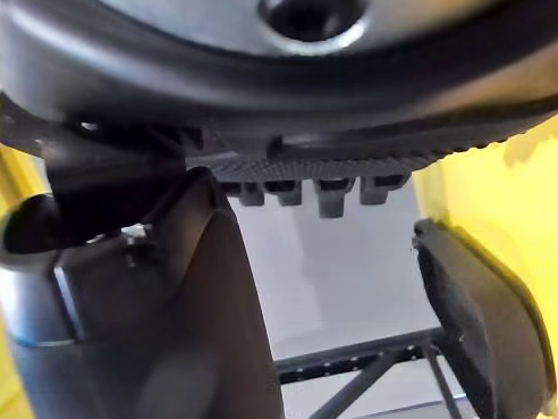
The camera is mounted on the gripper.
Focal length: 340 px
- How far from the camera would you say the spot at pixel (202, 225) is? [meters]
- The depth is 0.066 m.
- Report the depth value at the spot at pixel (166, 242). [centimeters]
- The spot at pixel (166, 242) sits about 5.5 cm away.
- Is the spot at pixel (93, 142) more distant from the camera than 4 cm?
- yep
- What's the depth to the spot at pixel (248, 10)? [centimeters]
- Roughly 4.8 cm from the viewpoint.
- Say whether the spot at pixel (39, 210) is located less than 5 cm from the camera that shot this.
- nope
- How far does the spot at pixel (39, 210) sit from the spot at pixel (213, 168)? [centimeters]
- Just about 3.9 cm.
